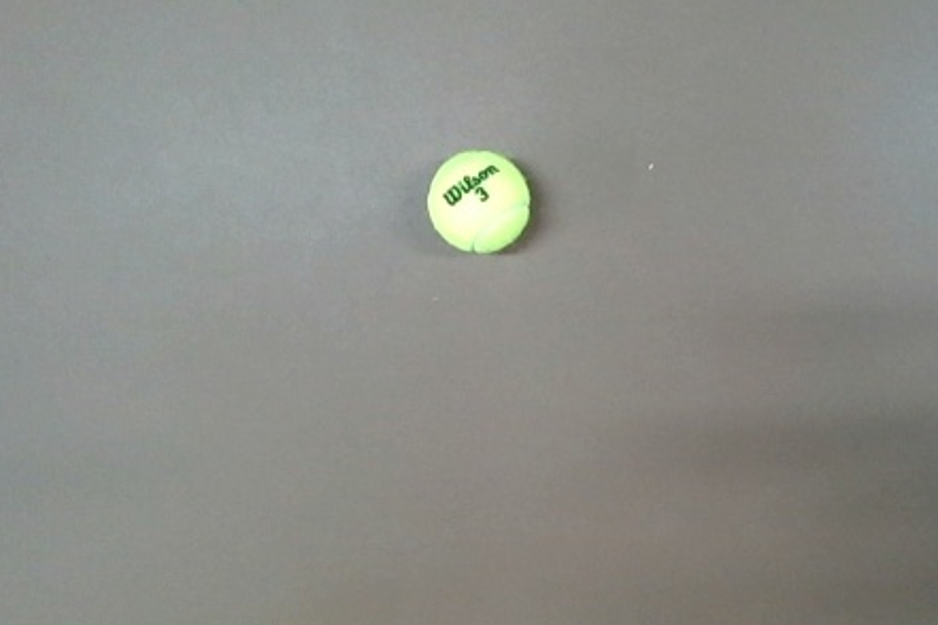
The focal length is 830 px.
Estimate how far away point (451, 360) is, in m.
0.617
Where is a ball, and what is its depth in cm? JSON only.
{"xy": [481, 205], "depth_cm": 53.6}
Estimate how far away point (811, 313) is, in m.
0.608
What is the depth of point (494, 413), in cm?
62.4
